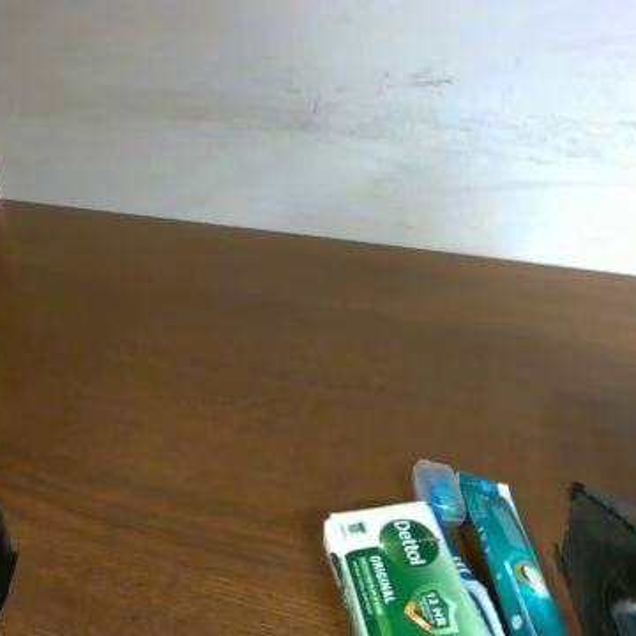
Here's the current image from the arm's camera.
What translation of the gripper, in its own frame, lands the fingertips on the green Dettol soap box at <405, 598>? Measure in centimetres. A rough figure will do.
Right by 5 cm / down by 14 cm / forward by 9 cm
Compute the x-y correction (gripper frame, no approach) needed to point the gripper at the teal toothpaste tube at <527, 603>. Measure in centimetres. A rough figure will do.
Right by 10 cm / down by 15 cm
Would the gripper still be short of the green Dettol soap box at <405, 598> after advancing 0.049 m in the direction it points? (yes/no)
Yes
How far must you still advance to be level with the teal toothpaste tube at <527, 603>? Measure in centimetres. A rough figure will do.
10 cm
